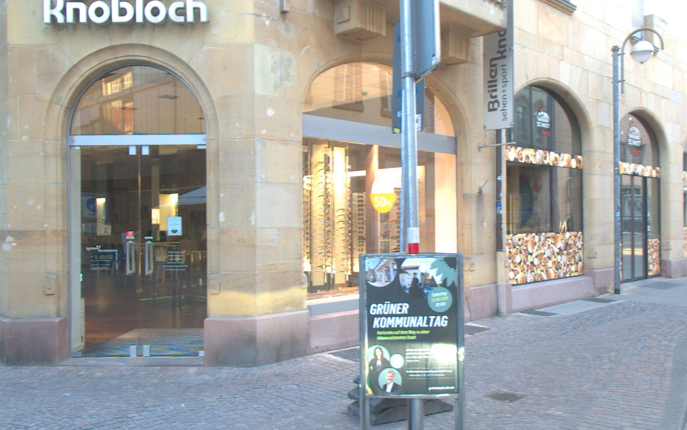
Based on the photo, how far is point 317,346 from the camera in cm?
692

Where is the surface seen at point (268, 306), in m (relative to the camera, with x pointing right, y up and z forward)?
(-0.78, -0.91, 6.53)

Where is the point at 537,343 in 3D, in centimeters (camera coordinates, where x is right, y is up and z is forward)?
(233, -147, 747)

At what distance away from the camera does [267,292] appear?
6.52m

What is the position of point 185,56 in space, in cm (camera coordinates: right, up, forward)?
(-163, 155, 650)

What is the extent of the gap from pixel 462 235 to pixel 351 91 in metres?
2.90

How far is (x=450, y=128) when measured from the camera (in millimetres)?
9455

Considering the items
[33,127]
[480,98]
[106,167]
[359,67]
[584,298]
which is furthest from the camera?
[106,167]

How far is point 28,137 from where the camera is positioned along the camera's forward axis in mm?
6518

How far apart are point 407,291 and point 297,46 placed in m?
3.70

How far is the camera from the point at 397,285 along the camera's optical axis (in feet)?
13.3

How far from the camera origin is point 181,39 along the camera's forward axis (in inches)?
256

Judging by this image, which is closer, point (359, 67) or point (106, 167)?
point (359, 67)

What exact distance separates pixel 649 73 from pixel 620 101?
5.95 ft

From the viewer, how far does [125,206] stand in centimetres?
2382

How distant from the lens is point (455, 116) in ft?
30.0

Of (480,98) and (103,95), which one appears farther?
(480,98)

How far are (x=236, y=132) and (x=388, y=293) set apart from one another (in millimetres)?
3048

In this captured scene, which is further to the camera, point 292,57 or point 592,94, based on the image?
point 592,94

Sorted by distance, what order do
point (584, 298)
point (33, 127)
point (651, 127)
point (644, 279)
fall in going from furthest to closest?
1. point (651, 127)
2. point (644, 279)
3. point (584, 298)
4. point (33, 127)

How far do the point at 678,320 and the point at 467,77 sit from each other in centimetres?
460

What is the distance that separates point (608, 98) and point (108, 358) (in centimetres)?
1032

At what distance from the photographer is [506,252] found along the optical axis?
9713 mm
